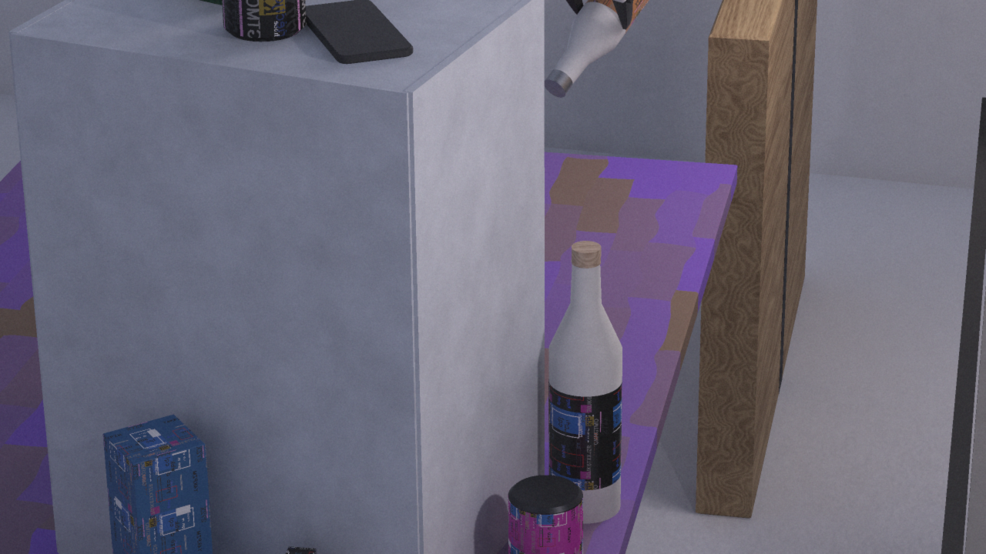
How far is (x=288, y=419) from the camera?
2.482m

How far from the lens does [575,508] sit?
100.20 inches

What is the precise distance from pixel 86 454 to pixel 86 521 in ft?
0.260

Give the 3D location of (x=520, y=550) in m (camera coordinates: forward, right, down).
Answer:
(2.561, 0.027, 0.270)

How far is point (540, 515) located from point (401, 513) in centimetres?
14.6

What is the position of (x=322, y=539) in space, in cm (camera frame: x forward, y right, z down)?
(252.4, -16.6, 25.5)

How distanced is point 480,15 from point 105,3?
0.364 meters

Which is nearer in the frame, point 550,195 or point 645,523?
point 550,195

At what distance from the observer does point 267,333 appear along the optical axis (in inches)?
96.51

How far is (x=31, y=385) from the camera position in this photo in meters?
3.019

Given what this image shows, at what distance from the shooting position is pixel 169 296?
2.482m

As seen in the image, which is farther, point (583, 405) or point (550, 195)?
point (550, 195)

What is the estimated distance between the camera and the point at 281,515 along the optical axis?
2.533 m

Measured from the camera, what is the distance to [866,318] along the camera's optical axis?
4.647m

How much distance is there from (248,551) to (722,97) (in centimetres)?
139.5

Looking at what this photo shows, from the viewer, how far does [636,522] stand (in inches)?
157.59
